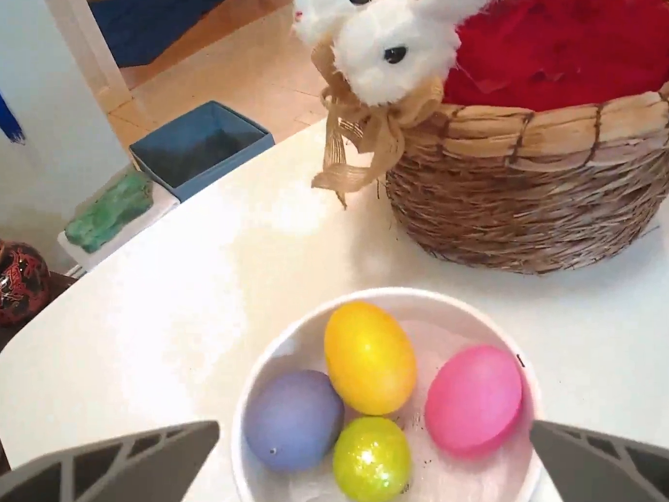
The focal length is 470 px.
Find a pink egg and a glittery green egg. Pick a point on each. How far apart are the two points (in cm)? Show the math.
Pink egg: pixel (473, 398), depth ≈ 20.1 cm
Glittery green egg: pixel (371, 459), depth ≈ 19.3 cm
Gap across the image ≈ 5.0 cm
Depth gap = 20.1 - 19.3 = 0.8 cm
Distance = √(gap across the image² + depth gap²) = √(5.0² + 0.8²) = 5.1 cm
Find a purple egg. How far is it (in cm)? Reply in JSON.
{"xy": [293, 419], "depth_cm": 20.1}
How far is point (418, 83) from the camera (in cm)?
21.4
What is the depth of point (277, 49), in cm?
254.4
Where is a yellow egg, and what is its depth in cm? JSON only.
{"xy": [368, 358], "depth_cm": 20.6}
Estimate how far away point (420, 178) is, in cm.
27.2
